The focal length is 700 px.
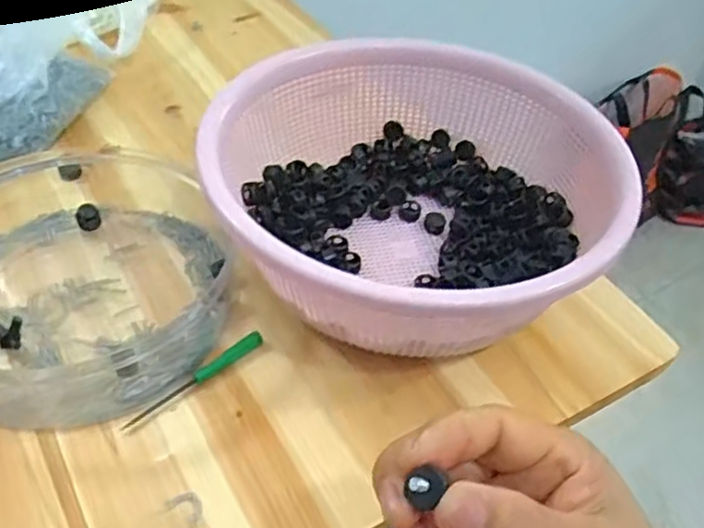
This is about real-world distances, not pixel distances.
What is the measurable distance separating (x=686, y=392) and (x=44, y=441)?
1257 millimetres

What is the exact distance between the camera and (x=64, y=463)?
394 mm

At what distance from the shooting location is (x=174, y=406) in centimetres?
42.3

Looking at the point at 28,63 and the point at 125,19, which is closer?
the point at 28,63

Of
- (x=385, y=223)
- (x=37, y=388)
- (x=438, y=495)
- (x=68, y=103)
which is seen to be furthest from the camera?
(x=68, y=103)

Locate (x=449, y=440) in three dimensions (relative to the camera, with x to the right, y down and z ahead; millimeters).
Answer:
(33, 60, 235)

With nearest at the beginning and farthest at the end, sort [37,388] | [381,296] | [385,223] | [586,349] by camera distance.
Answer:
1. [381,296]
2. [37,388]
3. [586,349]
4. [385,223]

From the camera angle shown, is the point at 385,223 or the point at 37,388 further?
the point at 385,223

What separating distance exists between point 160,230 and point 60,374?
136 millimetres

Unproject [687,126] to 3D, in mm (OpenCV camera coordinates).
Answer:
(902, -371, 1827)

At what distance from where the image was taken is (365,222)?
54.1 centimetres

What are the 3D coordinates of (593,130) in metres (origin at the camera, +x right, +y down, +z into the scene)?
(0.169, -0.093, 0.478)

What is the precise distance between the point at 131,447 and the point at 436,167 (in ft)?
1.046

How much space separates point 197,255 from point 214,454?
159mm

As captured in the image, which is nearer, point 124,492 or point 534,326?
point 124,492

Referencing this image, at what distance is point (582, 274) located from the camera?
39.4 cm

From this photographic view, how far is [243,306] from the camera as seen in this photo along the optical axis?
1.575ft

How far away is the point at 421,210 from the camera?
21.74 inches

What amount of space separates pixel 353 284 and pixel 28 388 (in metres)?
0.211

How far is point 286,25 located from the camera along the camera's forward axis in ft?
2.567

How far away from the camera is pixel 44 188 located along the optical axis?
1.828 feet

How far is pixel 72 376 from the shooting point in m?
0.429

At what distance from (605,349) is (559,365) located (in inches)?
1.48
